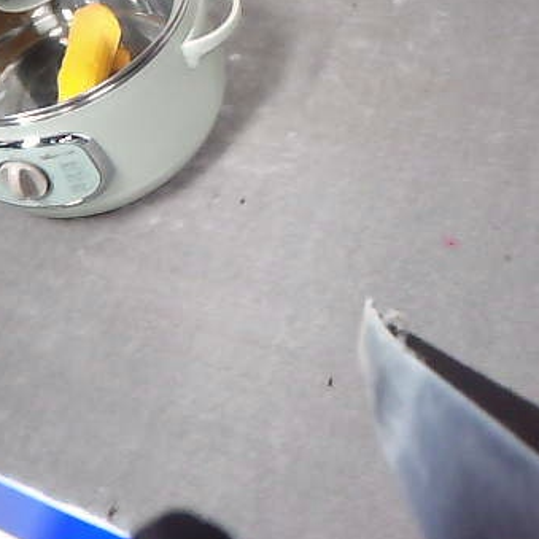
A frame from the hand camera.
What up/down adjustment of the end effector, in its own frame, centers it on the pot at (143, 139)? Down: 8.3 cm.
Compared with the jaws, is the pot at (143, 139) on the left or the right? Left.
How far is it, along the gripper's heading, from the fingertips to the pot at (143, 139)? 40.4 cm.
